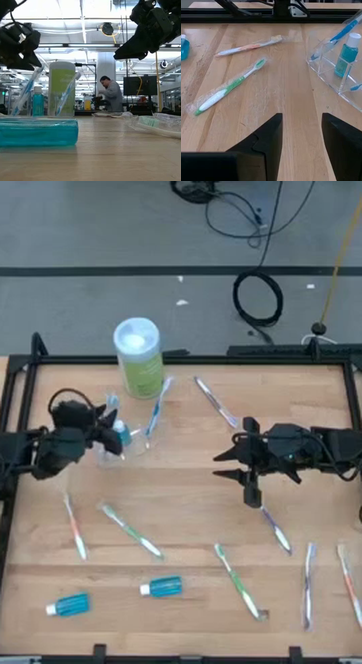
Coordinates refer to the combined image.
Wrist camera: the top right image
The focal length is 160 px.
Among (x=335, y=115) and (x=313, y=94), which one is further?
(x=313, y=94)

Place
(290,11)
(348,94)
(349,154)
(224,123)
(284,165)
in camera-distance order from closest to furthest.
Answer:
(349,154), (284,165), (224,123), (348,94), (290,11)

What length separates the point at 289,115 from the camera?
0.292 metres

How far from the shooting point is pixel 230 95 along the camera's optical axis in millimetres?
331

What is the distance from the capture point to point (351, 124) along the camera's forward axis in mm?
270

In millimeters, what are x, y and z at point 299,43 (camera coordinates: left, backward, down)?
(-79, -451, -132)

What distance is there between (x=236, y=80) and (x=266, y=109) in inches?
3.89

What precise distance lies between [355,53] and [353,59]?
15 millimetres

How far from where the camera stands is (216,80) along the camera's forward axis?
36.4 cm

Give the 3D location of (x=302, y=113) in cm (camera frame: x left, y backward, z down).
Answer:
(-5.6, -29.2, 4.2)

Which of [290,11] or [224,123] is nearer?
[224,123]

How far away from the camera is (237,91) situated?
0.339m

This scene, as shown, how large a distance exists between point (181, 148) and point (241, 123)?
3.75 inches

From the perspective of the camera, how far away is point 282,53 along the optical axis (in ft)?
1.387

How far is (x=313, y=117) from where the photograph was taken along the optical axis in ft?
0.935

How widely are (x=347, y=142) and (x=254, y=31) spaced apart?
1.622ft

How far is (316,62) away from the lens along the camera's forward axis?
1.273 ft
